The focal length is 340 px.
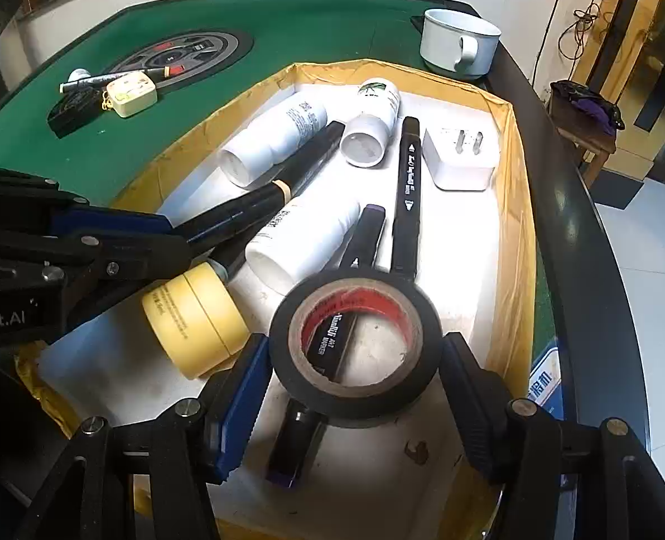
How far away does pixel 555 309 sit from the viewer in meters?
0.17

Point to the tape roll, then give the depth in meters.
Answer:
(356, 340), 0.153 meters

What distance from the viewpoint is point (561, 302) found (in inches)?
6.73

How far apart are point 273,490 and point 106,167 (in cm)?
26.7

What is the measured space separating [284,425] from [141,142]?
259 mm

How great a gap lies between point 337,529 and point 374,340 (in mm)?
85

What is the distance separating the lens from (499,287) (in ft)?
0.49

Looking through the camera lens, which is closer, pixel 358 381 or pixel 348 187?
pixel 358 381

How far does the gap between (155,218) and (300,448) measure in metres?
0.12

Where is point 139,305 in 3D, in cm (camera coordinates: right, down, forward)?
(-10.1, 2.0, 15.9)

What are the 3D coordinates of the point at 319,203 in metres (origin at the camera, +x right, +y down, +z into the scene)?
(-0.006, -0.032, 0.163)

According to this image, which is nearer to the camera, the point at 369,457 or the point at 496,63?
the point at 369,457

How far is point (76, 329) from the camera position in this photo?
5.87 inches

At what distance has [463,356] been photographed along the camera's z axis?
98mm

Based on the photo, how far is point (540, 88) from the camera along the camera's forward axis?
1.25 metres

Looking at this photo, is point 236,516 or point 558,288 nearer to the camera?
point 236,516

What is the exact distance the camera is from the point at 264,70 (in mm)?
318

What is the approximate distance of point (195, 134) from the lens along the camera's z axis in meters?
0.19
